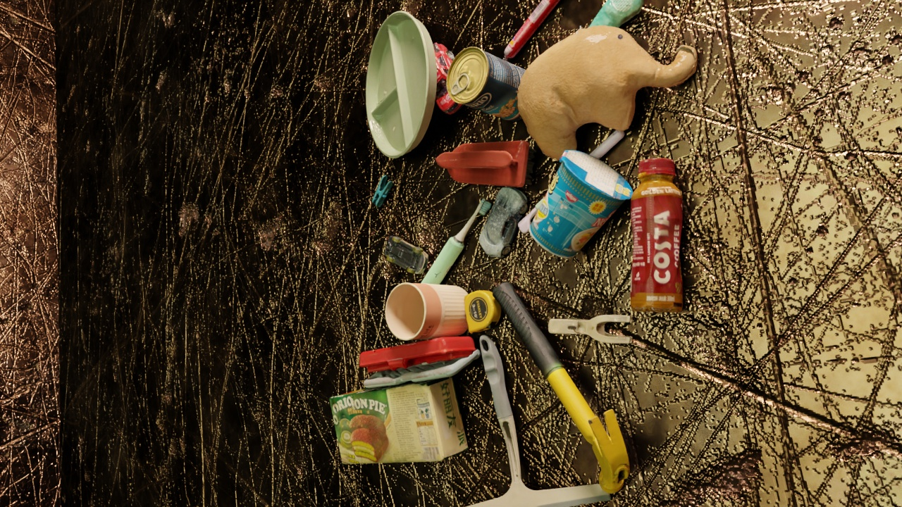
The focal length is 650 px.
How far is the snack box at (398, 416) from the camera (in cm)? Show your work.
Edges: (335, 434), (461, 417)
Physical size ≈ 19.9 cm
Apparent size = √((461 − 335)² + (434 − 417)²) = 127 px
Distance from the camera = focal length × physical size / apparent size = 650 × 19.9 / 127 = 101.9 cm
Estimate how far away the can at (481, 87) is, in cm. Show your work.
Edges: (448, 70), (517, 94)
Physical size ≈ 10.0 cm
Apparent size = √((517 − 448)² + (94 − 70)²) = 73 px
Distance from the camera = focal length × physical size / apparent size = 650 × 10.0 / 73 = 89.0 cm
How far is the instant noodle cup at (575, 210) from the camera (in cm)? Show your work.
Edges: (603, 162), (556, 255)
Physical size ≈ 13.1 cm
Apparent size = √((603 − 556)² + (255 − 162)²) = 104 px
Distance from the camera = focal length × physical size / apparent size = 650 × 13.1 / 104 = 81.9 cm
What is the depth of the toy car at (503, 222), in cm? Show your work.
Edges: (518, 189), (486, 254)
Physical size ≈ 10.2 cm
Apparent size = √((518 − 486)² + (254 − 189)²) = 72 px
Distance from the camera = focal length × physical size / apparent size = 650 × 10.2 / 72 = 92.1 cm
